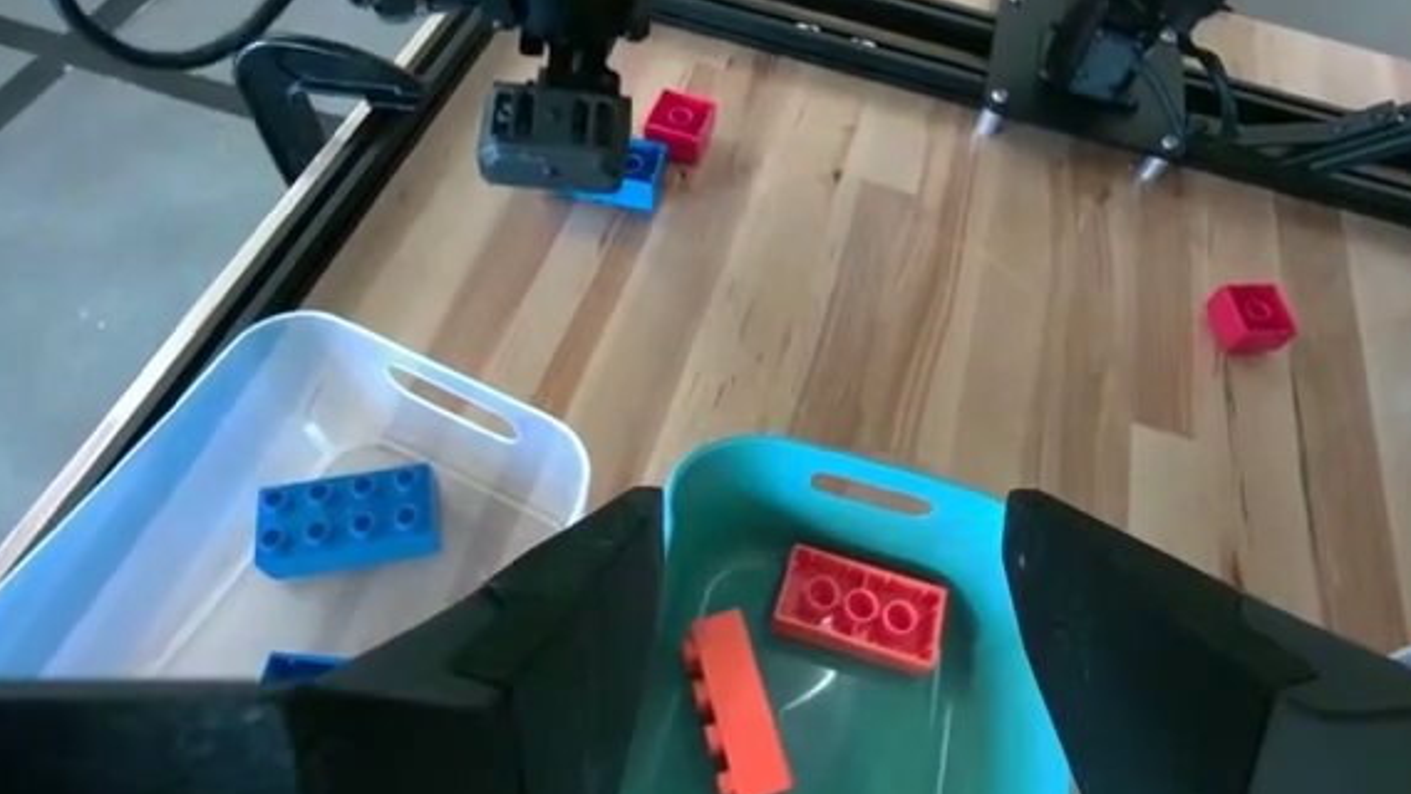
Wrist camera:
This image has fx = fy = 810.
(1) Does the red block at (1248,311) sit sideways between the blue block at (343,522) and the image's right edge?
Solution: Yes
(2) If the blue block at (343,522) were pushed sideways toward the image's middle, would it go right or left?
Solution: Right
